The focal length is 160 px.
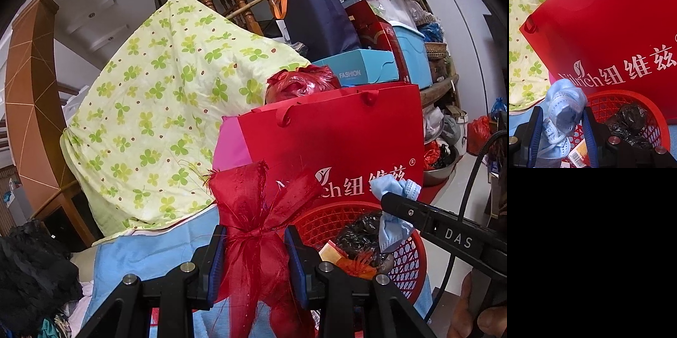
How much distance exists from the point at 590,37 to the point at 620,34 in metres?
0.04

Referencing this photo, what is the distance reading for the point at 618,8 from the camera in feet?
0.57

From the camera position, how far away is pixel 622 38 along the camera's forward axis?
0.20m

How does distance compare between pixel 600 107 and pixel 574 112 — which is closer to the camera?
pixel 574 112

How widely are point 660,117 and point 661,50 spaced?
0.286 feet

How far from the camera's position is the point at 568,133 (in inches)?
4.07

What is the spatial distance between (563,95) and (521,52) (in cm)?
107.9

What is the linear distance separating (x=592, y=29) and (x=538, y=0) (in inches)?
26.40

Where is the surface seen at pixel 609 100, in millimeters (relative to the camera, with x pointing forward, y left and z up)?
(279, -29, -29)

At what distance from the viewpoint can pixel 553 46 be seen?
0.26 m

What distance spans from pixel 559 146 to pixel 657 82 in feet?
0.60

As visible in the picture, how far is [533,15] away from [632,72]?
0.18 m

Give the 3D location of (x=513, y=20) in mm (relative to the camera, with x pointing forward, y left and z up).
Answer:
(962, 567, 461)

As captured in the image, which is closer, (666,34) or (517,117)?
(666,34)

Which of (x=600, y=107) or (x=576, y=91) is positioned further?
(x=600, y=107)

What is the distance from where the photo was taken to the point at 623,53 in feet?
0.71

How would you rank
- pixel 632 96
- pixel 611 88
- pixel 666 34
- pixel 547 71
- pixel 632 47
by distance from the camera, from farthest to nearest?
pixel 547 71
pixel 611 88
pixel 632 96
pixel 632 47
pixel 666 34

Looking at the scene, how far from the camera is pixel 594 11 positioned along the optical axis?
18.5cm

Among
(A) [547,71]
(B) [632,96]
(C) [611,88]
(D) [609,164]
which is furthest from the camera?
(A) [547,71]

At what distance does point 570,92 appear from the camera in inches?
4.60

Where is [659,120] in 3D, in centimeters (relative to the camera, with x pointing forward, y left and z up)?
(17.7, -8.3, -4.5)

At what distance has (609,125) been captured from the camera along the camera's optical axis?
263 millimetres

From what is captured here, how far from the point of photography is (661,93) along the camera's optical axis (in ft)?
0.79
